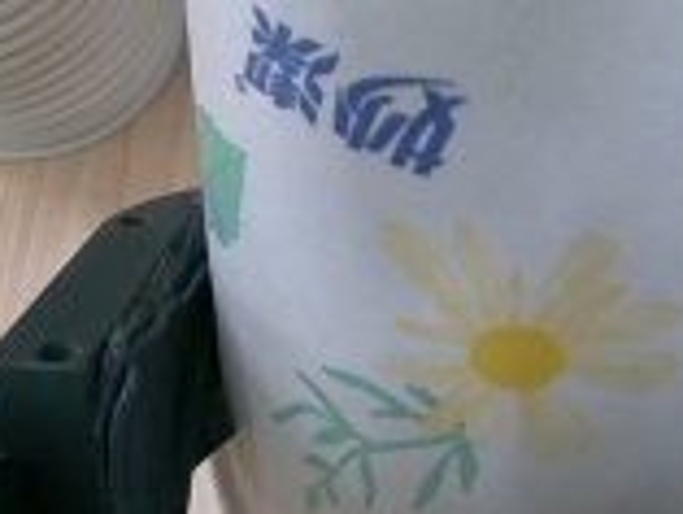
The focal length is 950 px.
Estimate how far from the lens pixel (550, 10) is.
Roughly 5.4 centimeters.

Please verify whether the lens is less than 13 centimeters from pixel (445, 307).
Yep.

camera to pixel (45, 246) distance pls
Estimated at 21.5 centimeters.

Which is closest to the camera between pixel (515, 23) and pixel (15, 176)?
Pixel (515, 23) sits closer.

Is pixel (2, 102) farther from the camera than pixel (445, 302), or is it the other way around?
Pixel (2, 102) is further away.

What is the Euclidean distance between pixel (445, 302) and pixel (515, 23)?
About 2.2 centimeters.

